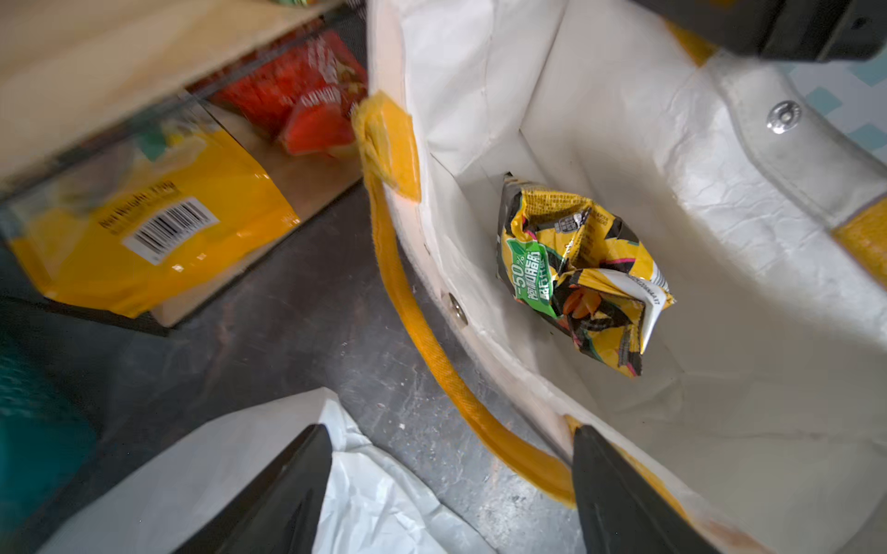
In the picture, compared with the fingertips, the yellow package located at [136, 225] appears higher.
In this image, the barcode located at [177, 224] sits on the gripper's left.
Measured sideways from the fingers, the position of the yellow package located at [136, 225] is 18.4 centimeters to the left.
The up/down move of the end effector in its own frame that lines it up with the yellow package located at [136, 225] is 2.6 centimeters up.
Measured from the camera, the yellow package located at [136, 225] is 18.4 centimeters away.
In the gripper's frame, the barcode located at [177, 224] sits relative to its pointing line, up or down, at 2.1 centimeters up.
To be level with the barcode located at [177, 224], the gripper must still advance 13.1 centimeters.
